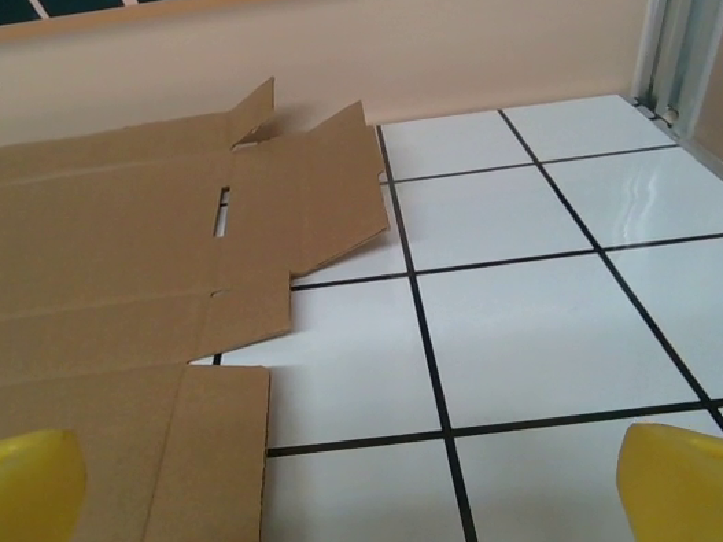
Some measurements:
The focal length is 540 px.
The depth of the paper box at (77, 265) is 330 millimeters.
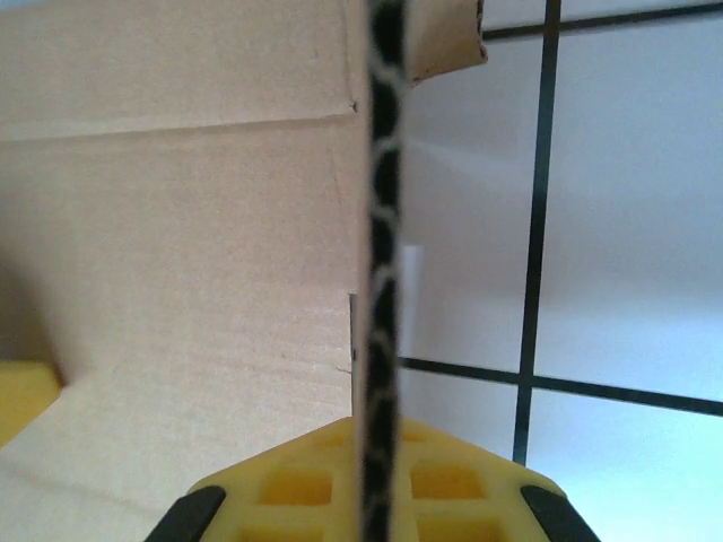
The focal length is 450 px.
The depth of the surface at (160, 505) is 190 millimeters.
